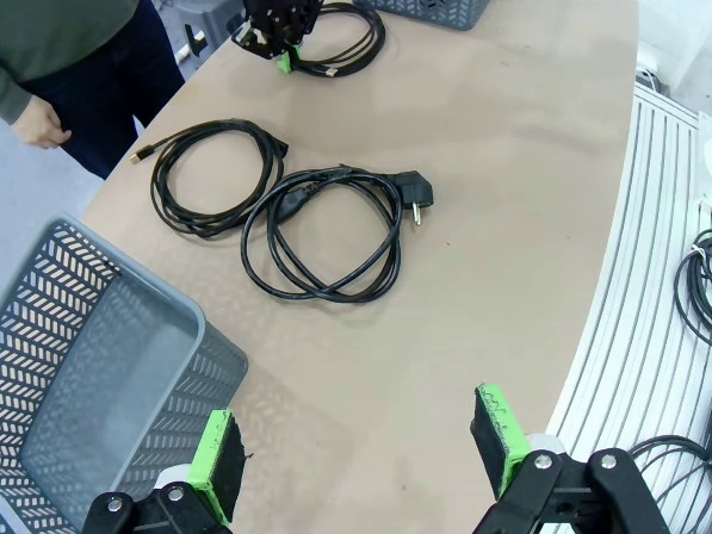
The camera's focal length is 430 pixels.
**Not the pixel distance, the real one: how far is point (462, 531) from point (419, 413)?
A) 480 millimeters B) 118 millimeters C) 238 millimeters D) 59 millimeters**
B

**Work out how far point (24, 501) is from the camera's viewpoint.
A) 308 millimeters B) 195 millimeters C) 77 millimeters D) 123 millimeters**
A

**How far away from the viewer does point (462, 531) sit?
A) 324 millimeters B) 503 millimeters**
A

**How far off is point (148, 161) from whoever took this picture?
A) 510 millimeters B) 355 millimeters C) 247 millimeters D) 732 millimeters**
A

